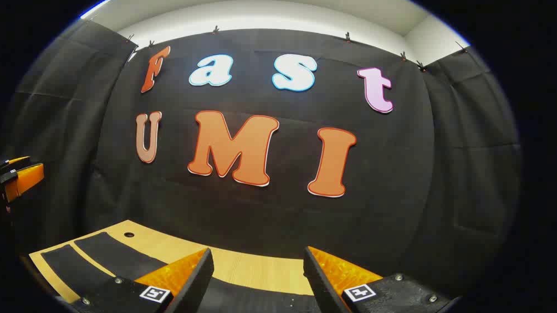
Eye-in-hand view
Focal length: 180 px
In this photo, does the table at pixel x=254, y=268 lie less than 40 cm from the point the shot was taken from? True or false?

False.

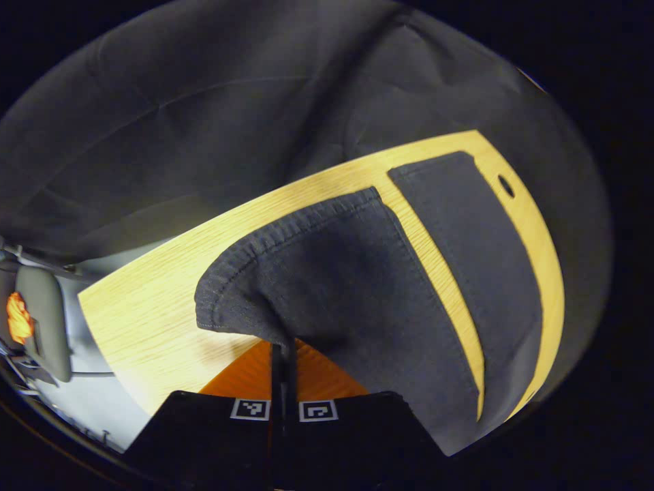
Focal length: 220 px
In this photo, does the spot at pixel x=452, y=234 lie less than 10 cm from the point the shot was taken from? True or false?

False.

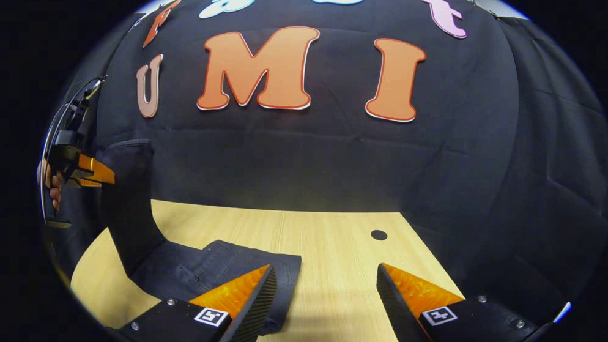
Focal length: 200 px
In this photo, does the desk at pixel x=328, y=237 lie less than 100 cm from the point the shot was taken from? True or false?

True.

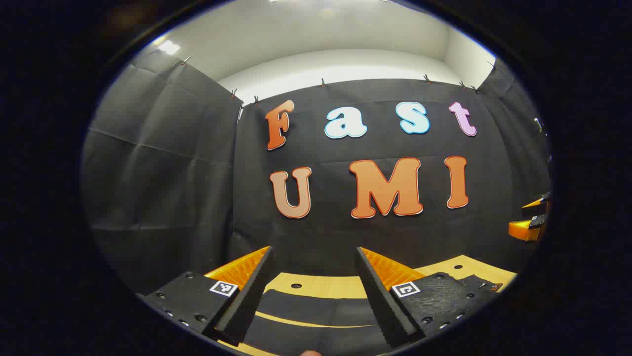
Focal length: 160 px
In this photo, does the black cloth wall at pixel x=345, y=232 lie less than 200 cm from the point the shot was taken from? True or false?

True.

